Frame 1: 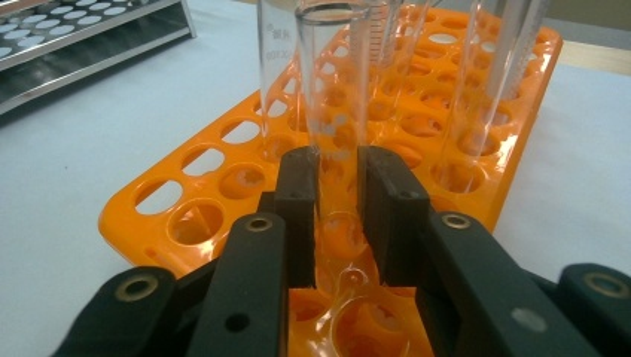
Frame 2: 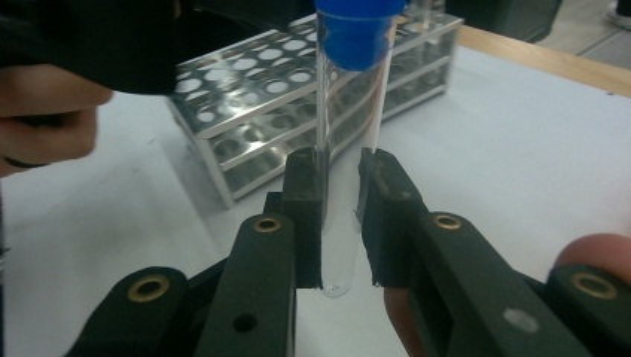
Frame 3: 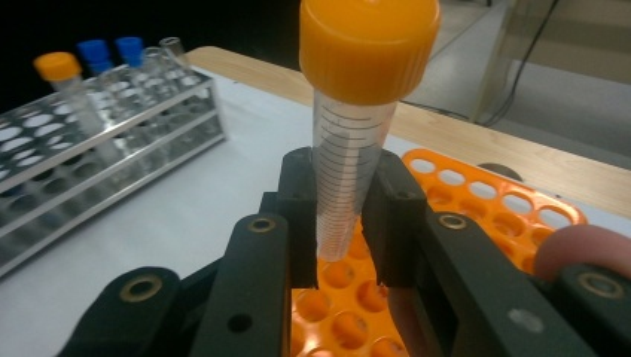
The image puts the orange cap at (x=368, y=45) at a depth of 4 centimetres.
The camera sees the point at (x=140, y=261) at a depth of 25 centimetres.
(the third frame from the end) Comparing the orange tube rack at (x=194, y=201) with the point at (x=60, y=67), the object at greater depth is the point at (x=60, y=67).
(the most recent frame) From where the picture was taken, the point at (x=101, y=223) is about 28 centimetres away.
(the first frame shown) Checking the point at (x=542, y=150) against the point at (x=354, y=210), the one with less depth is the point at (x=354, y=210).
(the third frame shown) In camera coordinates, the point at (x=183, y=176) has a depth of 32 centimetres.
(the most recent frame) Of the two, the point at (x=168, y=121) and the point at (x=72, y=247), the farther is the point at (x=168, y=121).
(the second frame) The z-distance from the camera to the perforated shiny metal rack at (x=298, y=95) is 23 centimetres.
